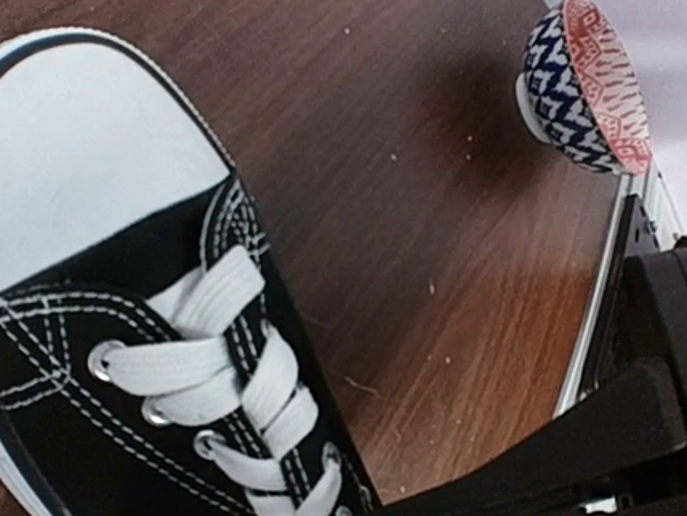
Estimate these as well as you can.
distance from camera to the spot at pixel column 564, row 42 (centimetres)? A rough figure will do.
approximately 25 cm
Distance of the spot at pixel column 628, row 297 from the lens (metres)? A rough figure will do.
approximately 0.11 m
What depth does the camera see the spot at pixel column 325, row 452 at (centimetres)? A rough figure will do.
approximately 12 cm
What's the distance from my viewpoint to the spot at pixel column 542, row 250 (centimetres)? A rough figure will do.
approximately 29 cm
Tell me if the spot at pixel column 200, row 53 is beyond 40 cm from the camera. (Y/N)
N
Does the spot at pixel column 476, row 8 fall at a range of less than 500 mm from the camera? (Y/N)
Y
